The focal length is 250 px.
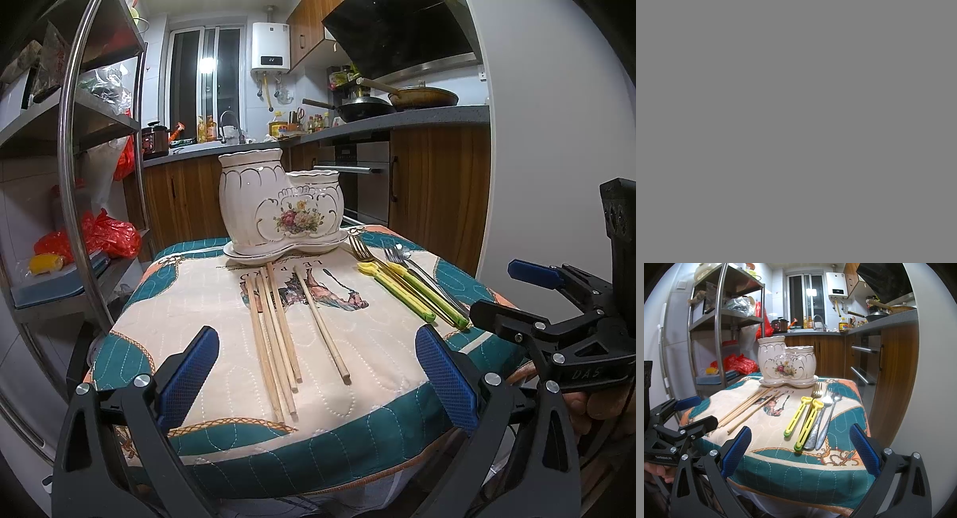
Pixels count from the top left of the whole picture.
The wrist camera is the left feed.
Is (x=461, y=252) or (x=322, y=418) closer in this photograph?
(x=322, y=418)

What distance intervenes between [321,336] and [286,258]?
17.8cm

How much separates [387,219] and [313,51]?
5.000 ft

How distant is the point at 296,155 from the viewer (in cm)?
152.1

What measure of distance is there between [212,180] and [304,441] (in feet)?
5.424

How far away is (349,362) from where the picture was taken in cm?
16.4

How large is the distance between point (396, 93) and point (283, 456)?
1101 mm

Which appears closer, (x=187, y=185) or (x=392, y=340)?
(x=392, y=340)

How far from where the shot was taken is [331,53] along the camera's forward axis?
1.357m

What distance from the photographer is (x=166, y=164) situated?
1.296m

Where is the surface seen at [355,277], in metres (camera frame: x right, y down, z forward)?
(0.047, 0.019, 0.289)

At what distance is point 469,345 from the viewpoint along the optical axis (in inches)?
6.39

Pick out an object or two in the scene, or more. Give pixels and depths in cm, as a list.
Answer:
- quilted cloth [198,302]: 24.1 cm
- ceramic holder [280,207]: 29.8 cm

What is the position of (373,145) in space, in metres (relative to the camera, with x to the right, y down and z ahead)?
(0.209, -0.415, 0.794)

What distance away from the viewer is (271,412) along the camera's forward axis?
0.126 meters

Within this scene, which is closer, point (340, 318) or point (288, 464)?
point (288, 464)

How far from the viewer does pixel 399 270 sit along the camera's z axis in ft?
0.919

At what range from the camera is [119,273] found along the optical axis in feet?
1.561
